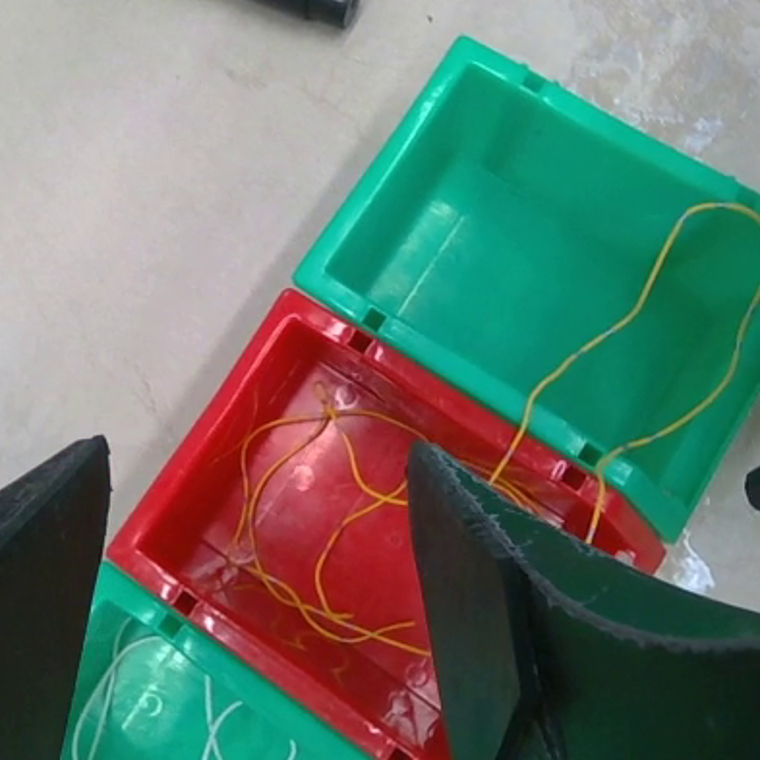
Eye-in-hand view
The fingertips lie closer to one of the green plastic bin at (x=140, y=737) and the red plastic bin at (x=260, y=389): the red plastic bin.
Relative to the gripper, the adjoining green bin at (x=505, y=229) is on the right.
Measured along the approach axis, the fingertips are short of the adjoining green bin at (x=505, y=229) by 19.2cm.
